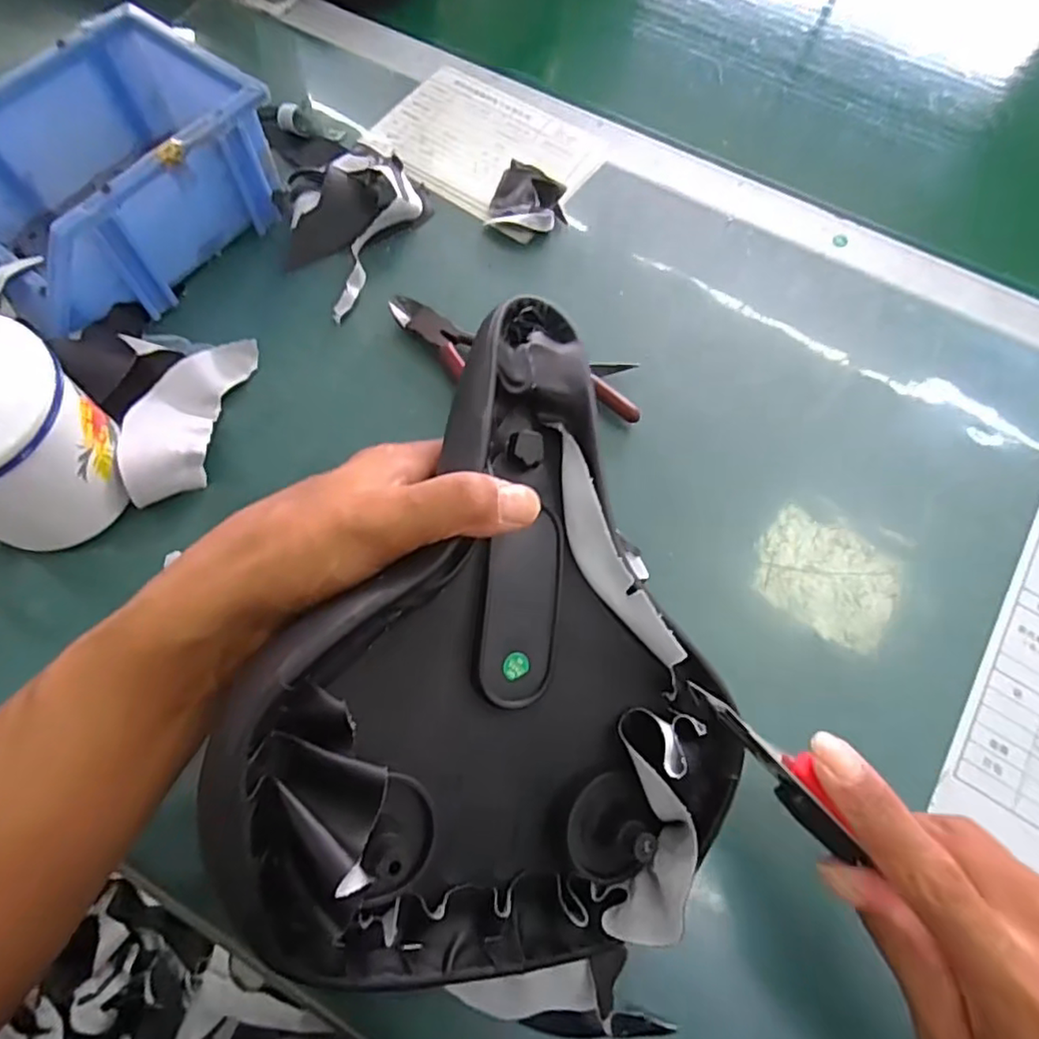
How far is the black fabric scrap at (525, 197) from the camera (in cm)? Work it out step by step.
Opposite edges: (494, 191), (566, 222)
True span ~ 5.2 cm
Span in the image = sqrt((566 - 494)**2 + (222 - 191)**2) = 78 px
Focal length ~ 630 px
Depth = focal length * true span / span in the image = 630 * 5.2 / 78 = 42.0 cm
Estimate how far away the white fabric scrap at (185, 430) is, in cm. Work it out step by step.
Opposite edges: (148, 337), (148, 506)
True span ~ 9.3 cm
Span in the image = 506 - 337 = 169 px
Depth = focal length * true span / span in the image = 630 * 9.3 / 169 = 34.7 cm
